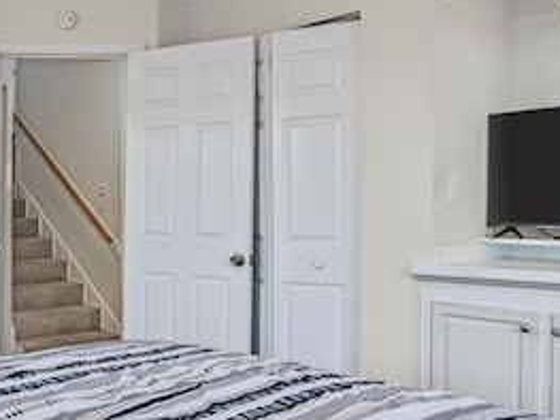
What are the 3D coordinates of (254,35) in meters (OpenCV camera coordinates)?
(-0.16, -0.97, 3.88)

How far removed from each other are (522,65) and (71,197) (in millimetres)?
3547

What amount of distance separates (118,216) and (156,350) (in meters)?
3.48

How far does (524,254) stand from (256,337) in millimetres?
1354

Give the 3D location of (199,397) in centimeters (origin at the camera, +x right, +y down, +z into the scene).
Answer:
(-20, 45, 164)

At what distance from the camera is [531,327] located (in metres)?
2.77

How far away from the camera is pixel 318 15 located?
353cm

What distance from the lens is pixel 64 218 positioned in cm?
560

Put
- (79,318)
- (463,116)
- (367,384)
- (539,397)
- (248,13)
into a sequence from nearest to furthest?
(367,384) < (539,397) < (463,116) < (248,13) < (79,318)

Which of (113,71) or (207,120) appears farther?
(113,71)

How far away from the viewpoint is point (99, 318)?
530cm

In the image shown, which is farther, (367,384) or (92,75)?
(92,75)

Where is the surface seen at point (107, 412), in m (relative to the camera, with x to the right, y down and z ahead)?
(-0.39, 0.45, 1.51)

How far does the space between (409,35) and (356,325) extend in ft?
4.37

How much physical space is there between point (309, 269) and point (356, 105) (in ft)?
2.68

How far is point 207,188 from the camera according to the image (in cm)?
369

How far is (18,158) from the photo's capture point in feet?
19.1

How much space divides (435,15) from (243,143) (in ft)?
3.61

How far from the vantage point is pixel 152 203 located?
3.87 m

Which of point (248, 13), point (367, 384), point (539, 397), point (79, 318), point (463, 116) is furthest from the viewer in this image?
point (79, 318)

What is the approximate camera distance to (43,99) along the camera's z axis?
5850 millimetres

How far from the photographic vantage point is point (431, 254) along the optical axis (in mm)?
3116

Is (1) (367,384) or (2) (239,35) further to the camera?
(2) (239,35)
